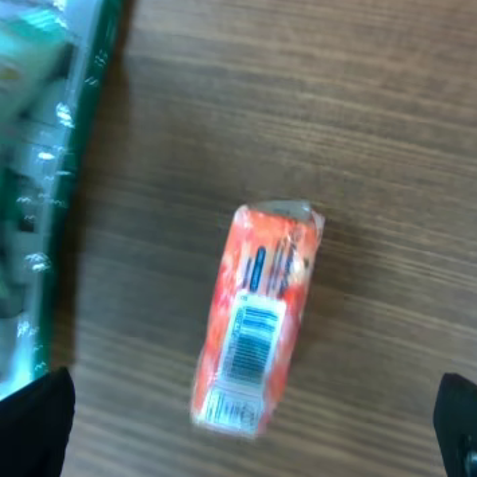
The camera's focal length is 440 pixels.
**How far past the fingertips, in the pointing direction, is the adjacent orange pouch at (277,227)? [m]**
0.049 m.

